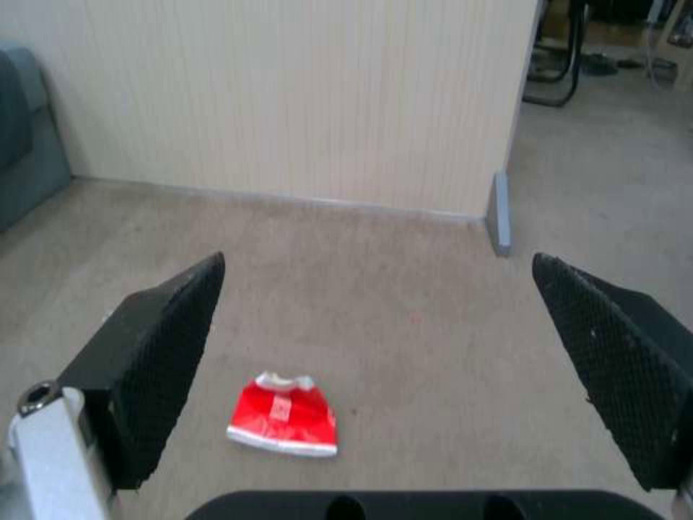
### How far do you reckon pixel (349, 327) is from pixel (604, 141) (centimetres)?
roughly 137.8 centimetres

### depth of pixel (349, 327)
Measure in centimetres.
roughly 68.8 centimetres

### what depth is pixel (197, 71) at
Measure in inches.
roughly 35.5 inches

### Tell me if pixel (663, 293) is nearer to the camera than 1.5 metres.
yes

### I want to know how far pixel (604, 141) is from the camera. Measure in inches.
roughly 57.2 inches

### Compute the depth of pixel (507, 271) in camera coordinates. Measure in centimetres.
roughly 82.7 centimetres

